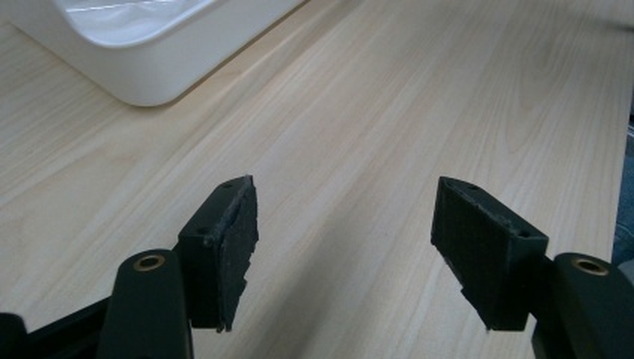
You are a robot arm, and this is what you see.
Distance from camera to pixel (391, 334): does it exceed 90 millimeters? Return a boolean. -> true
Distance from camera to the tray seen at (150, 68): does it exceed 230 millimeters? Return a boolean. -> false
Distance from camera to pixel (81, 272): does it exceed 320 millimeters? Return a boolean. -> false
